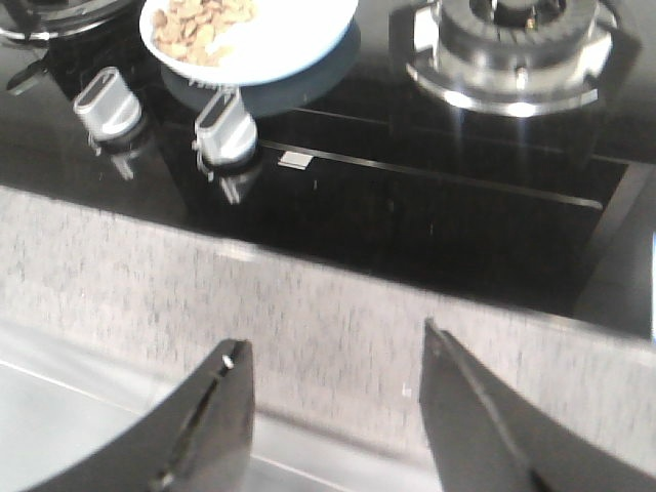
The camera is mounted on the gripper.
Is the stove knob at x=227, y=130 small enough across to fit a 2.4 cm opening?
no
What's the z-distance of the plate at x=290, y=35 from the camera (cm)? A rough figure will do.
The depth is 42 cm.
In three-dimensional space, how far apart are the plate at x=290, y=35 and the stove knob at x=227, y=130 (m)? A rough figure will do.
Roughly 0.14 m.
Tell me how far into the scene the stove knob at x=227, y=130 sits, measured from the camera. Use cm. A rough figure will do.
That's 33 cm.
